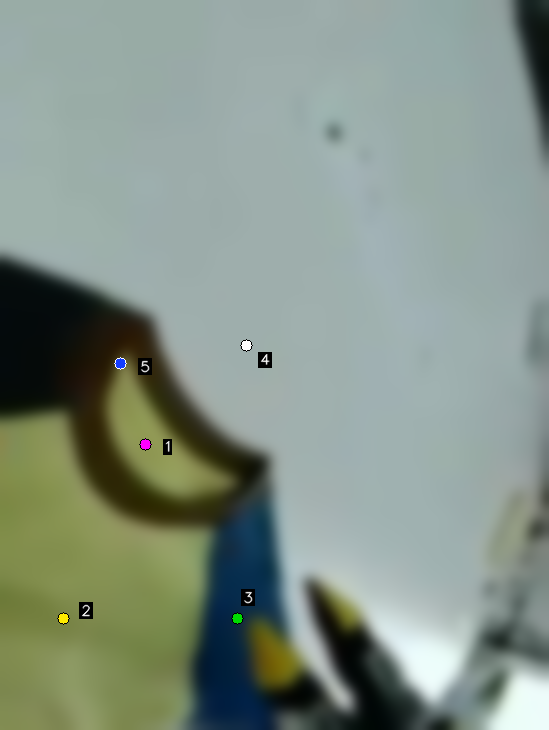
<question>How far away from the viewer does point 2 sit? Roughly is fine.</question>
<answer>20 cm</answer>
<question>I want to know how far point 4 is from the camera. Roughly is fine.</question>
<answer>26 cm</answer>
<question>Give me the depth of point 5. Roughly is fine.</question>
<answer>20 cm</answer>
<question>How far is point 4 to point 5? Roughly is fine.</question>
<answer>8 cm</answer>
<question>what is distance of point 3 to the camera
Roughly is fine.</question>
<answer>30 cm</answer>
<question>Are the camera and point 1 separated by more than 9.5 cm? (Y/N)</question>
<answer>Y</answer>
